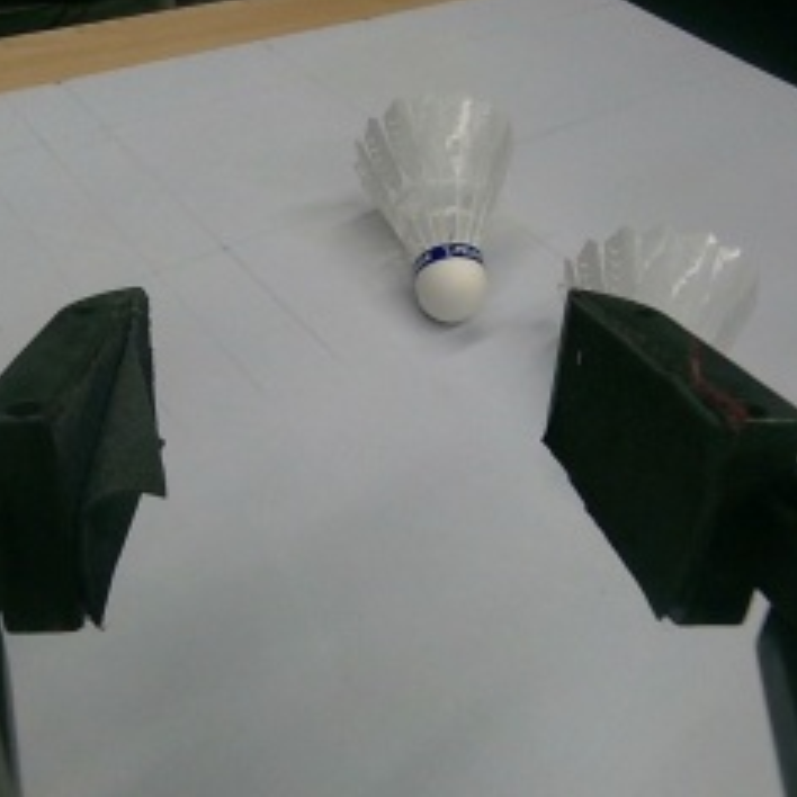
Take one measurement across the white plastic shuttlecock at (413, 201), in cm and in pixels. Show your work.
Physical size ≈ 4.6 cm
Endpoints: (370, 193), (486, 215)
Apparent size = √((486 - 370)² + (215 - 193)²) = 118 px
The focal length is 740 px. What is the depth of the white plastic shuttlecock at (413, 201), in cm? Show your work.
Distance = focal length × physical size / apparent size = 740 × 4.6 / 118 = 28.8 cm
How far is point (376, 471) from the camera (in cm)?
22.3
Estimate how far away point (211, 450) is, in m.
0.221
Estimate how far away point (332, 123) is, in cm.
36.4
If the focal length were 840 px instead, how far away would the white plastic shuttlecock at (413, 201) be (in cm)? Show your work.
Distance = focal length × physical size / apparent size = 840 × 4.6 / 118 = 32.7 cm
